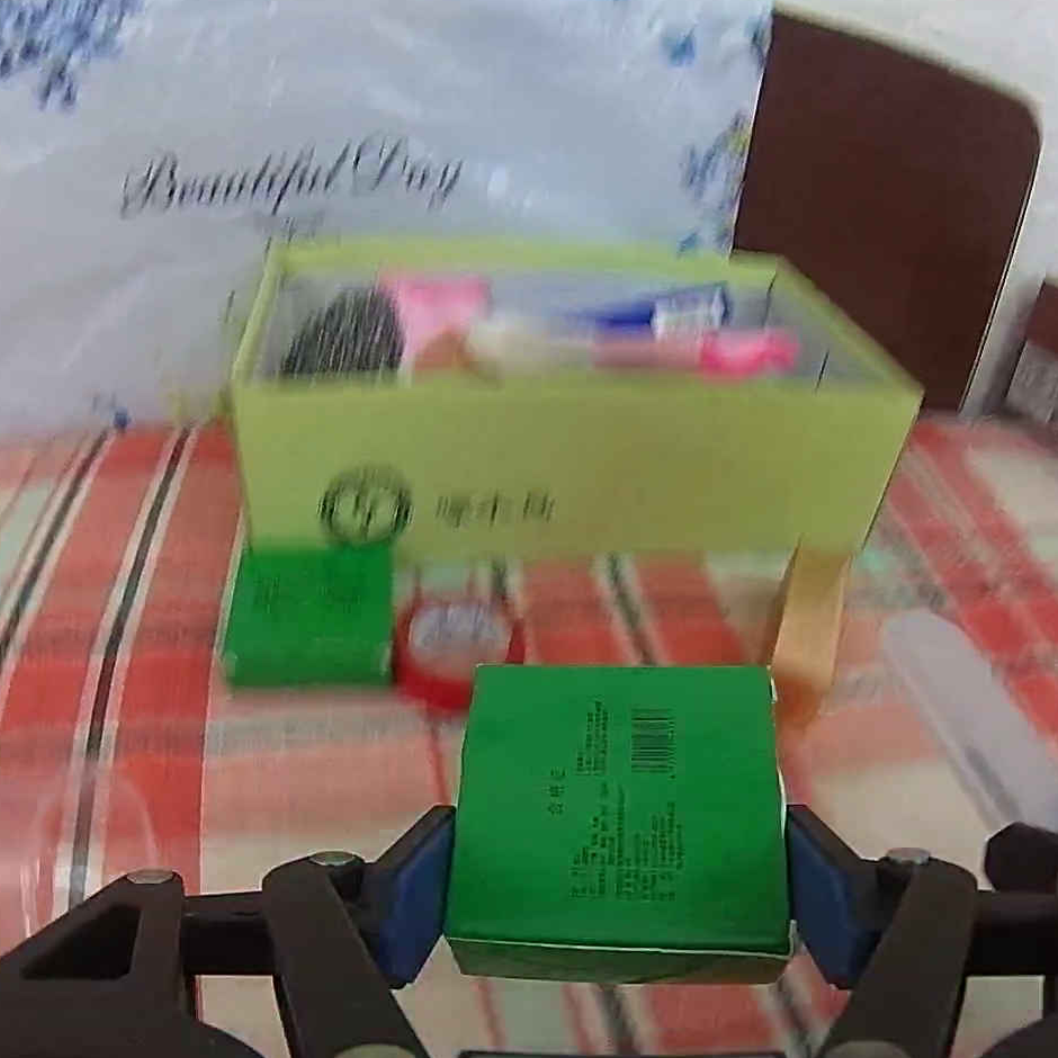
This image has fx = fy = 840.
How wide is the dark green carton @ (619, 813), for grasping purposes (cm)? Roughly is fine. 5
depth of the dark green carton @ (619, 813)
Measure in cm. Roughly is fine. 13
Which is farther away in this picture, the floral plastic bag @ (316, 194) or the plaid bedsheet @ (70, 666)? floral plastic bag
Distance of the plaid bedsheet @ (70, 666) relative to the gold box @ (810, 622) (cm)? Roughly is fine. 28
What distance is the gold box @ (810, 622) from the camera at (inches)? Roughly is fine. 12
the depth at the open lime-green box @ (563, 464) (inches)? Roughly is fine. 12
